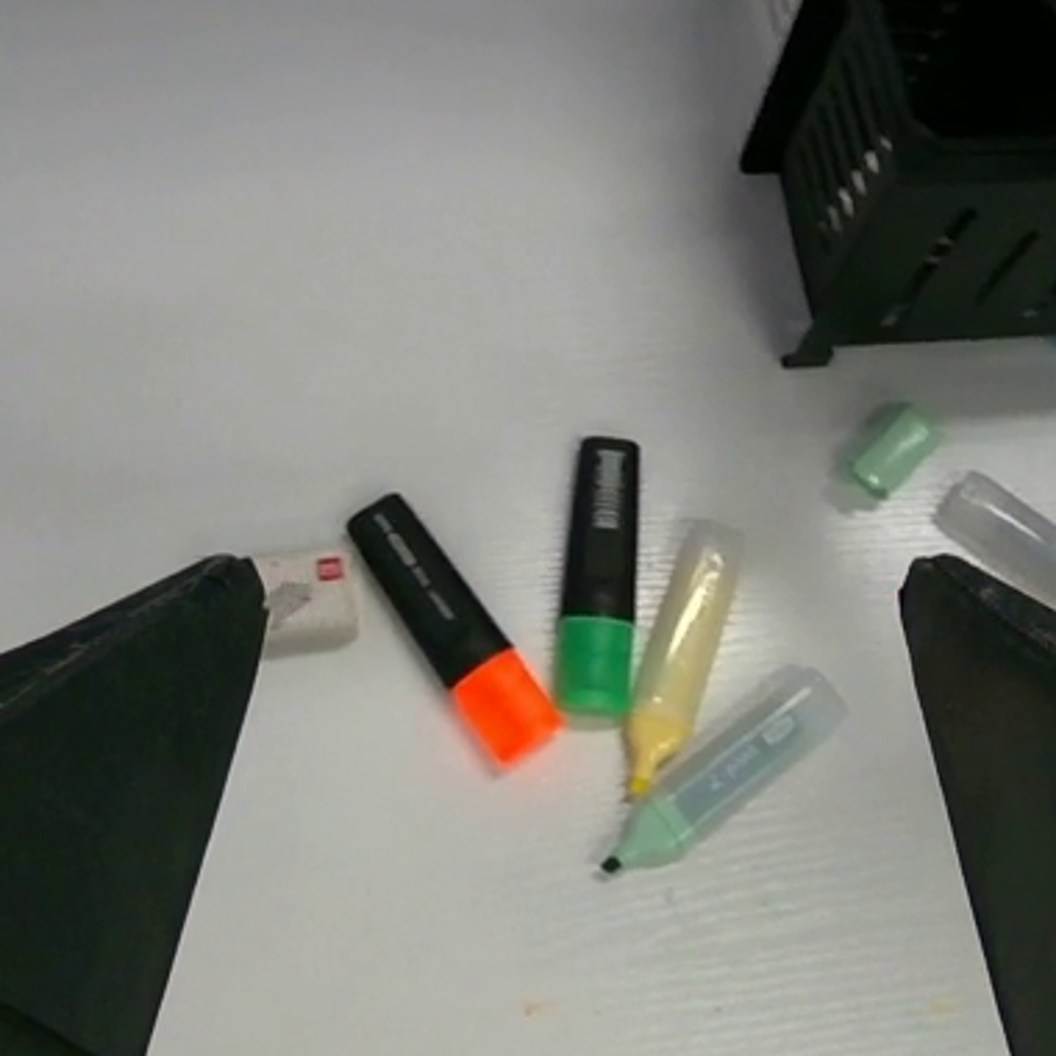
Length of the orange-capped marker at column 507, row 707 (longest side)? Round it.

0.10 metres

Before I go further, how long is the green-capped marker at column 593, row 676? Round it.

0.10 metres

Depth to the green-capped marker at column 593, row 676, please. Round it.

0.37 metres

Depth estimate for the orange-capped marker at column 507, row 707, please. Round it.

0.37 metres

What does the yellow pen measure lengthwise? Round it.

0.10 metres

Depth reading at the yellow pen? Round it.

0.40 metres

